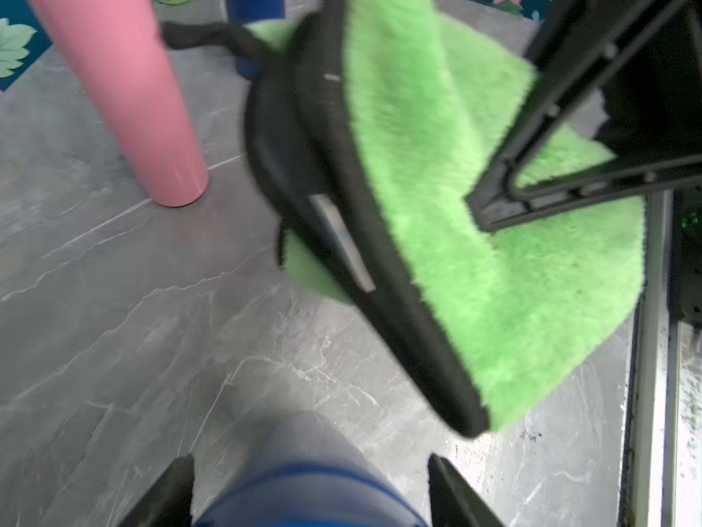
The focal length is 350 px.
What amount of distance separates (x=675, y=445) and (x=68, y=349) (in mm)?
513

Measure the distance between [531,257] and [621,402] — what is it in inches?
11.09

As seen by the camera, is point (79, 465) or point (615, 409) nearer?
point (79, 465)

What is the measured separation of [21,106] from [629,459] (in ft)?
2.274

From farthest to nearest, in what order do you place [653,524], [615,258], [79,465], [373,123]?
[653,524]
[79,465]
[615,258]
[373,123]

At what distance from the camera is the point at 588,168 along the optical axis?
0.116m

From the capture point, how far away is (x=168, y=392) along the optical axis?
26.8 centimetres

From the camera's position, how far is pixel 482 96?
0.354ft

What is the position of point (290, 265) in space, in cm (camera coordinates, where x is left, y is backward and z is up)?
(2.6, -14.0, -0.1)

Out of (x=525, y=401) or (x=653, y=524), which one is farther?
(x=653, y=524)

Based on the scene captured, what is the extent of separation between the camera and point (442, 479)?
0.088 m

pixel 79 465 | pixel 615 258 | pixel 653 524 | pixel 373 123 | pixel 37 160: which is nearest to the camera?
pixel 373 123

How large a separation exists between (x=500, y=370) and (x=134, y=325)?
0.969ft

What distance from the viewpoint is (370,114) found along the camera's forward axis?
10.3 cm

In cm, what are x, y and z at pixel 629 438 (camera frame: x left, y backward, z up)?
(-22.9, -30.6, -13.7)

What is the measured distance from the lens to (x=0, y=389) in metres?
0.252

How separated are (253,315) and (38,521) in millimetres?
207

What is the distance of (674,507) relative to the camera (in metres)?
0.286

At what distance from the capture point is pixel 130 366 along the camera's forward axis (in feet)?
0.895

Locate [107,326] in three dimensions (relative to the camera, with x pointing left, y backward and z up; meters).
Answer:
(0.216, -0.283, -0.052)

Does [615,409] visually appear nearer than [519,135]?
No

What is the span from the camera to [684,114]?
0.108m

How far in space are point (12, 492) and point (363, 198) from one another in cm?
33.3
